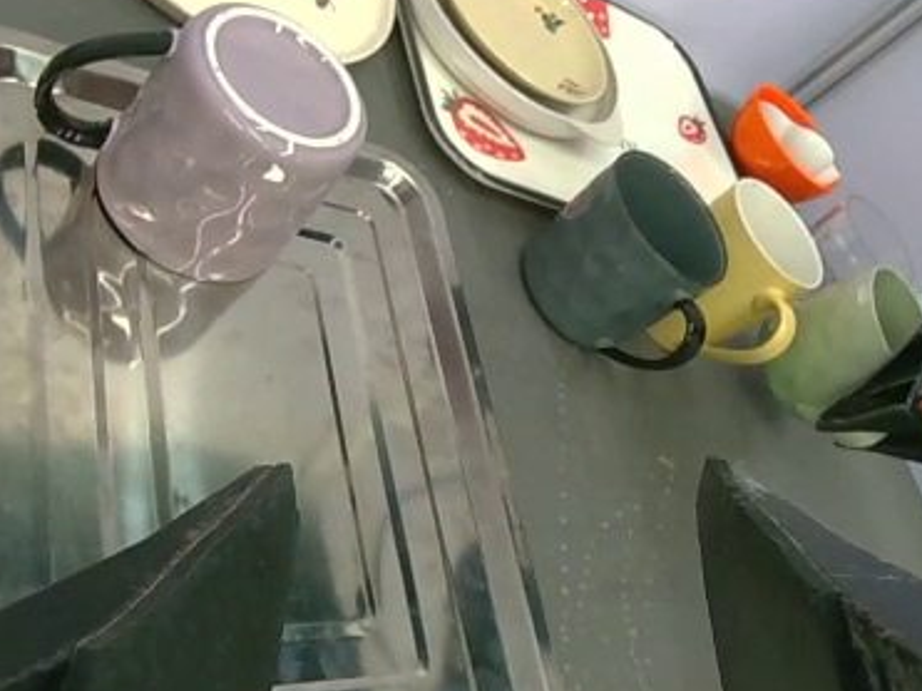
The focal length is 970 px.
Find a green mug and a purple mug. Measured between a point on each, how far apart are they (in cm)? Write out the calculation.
Green mug: pixel (848, 341), depth ≈ 57.3 cm
Purple mug: pixel (222, 142), depth ≈ 36.2 cm
Gap in the image plane ≈ 32.0 cm
Depth gap = 57.3 − 36.2 = 21.1 cm
Straight-line distance = √(gap in the image plane² + depth gap²) = √(32.0² + 21.1²) = 38.3 cm
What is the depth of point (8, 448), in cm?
33.5
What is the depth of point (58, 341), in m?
0.367
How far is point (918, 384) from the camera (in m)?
0.527
